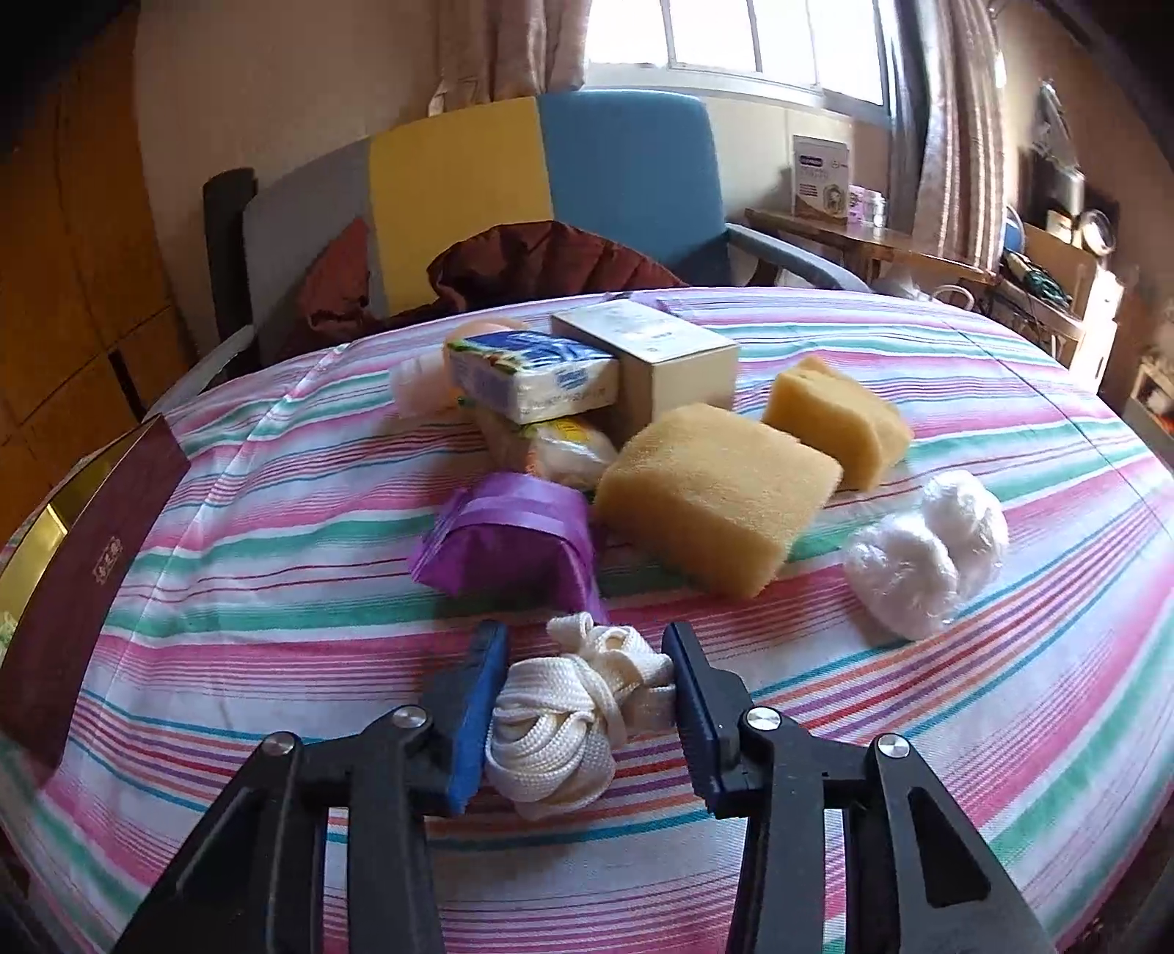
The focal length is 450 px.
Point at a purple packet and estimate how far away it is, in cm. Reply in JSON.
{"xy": [515, 534], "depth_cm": 13.5}
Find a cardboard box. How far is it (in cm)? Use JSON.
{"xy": [821, 177], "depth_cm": 77.4}
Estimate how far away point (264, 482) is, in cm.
22.1
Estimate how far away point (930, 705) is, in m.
0.098
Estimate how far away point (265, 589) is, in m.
0.158
